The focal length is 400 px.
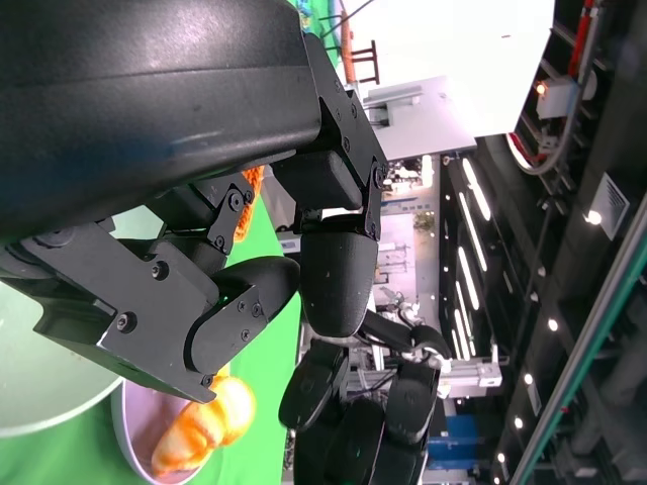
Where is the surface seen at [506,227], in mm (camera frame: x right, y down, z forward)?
(2746, -243, 6127)

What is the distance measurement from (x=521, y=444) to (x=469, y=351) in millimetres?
1580

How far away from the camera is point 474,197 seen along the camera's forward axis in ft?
20.135

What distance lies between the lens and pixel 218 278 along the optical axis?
118 mm

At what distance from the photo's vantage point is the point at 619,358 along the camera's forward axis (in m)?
4.195

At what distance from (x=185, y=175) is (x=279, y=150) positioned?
2.4cm

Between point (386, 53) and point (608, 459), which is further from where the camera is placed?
point (608, 459)

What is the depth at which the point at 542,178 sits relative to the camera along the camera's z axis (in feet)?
17.446

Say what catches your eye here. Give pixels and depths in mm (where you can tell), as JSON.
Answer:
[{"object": "bread", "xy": [206, 429], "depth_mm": 341}, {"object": "plate", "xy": [137, 445]}, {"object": "bowl", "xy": [40, 395], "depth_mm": 207}]

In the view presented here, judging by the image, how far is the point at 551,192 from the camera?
196.78 inches

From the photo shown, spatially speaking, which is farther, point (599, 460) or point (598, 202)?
point (599, 460)

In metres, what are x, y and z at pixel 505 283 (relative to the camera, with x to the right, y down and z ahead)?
(2.850, 0.649, 6.394)

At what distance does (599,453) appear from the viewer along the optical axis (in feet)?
16.174

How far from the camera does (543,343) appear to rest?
5412 millimetres

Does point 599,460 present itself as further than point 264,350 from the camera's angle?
Yes

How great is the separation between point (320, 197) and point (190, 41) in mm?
68

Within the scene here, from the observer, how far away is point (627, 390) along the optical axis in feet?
13.147

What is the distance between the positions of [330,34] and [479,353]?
6563 mm
